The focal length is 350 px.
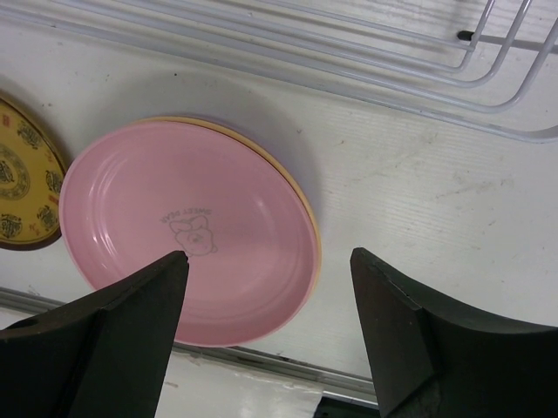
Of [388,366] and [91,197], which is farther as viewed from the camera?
[91,197]

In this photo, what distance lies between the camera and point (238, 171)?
0.235 metres

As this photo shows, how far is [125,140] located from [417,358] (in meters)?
0.217

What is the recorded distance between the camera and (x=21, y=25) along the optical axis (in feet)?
0.788

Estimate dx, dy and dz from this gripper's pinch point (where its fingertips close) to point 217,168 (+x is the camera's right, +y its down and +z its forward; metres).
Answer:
(-0.038, -0.049, 0.087)

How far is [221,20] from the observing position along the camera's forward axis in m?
0.223

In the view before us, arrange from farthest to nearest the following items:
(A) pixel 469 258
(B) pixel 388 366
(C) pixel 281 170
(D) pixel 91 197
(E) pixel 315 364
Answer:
(E) pixel 315 364 > (A) pixel 469 258 > (D) pixel 91 197 > (C) pixel 281 170 > (B) pixel 388 366

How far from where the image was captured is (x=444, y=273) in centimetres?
29.0

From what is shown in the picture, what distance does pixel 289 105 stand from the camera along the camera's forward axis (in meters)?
0.243

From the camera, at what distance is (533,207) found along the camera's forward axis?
254mm

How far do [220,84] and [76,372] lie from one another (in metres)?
0.211

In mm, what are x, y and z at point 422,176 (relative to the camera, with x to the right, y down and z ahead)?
(105, -26, 254)

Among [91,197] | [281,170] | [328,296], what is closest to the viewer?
[281,170]

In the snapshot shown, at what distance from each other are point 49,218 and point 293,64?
0.254m

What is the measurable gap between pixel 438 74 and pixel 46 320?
24.1 cm

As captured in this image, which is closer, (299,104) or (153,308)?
(153,308)

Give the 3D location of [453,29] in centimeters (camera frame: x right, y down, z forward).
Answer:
(10.6, -11.2, 20.9)

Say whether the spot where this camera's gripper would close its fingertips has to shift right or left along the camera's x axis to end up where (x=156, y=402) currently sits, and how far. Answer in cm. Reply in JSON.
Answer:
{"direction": "left", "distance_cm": 3.6}

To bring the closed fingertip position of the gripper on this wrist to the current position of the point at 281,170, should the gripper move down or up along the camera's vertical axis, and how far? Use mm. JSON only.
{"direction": "up", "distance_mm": 46}

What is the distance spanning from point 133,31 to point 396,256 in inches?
10.24

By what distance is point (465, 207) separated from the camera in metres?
0.261

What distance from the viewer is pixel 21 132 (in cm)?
27.5

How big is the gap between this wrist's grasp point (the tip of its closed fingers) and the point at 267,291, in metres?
0.147

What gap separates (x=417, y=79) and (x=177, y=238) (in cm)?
20.7

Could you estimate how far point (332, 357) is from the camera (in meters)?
0.355

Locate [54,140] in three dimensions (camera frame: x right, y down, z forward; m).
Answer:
(-0.185, -0.058, 0.279)
